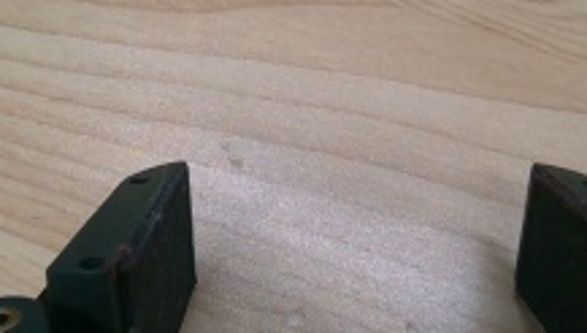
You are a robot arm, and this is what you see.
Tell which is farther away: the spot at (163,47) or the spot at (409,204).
The spot at (163,47).

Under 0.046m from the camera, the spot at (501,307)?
No.

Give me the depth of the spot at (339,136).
~0.128m.

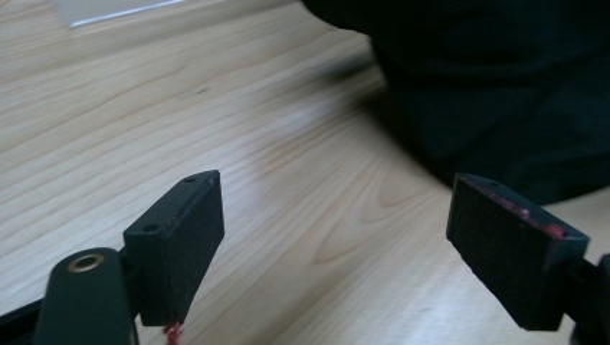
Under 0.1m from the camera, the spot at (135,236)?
Yes.

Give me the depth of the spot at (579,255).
~0.065m.

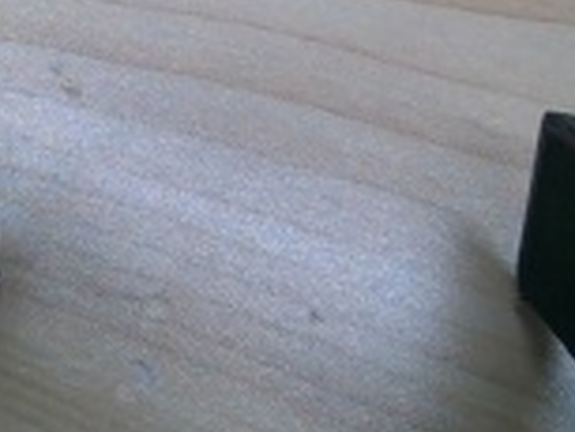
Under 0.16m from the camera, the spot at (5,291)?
Yes.

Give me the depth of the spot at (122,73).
~0.123m.

